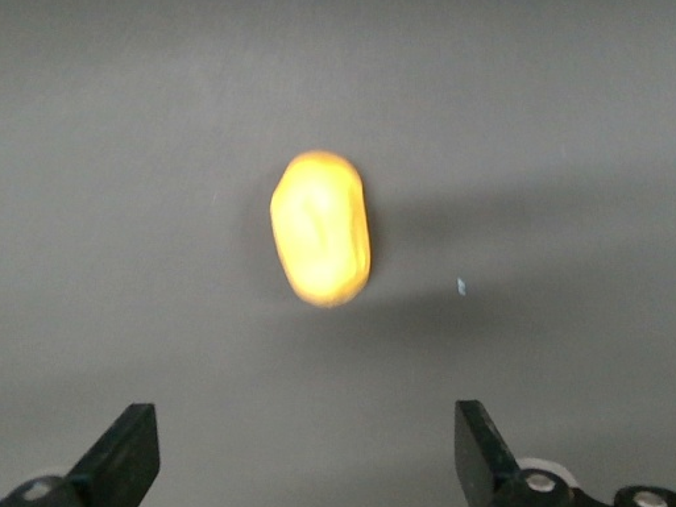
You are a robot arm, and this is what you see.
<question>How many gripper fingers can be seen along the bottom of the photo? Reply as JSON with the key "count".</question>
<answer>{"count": 2}</answer>
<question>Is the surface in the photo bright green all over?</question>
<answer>No, the surface is grey.</answer>
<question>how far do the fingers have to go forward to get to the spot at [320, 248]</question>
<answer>~5.4 inches</answer>
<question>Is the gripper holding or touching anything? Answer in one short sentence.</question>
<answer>The gripper isn't holding or touching anything.</answer>
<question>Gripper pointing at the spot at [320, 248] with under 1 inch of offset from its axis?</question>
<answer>no</answer>
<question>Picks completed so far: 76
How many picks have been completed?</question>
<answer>76 picks</answer>
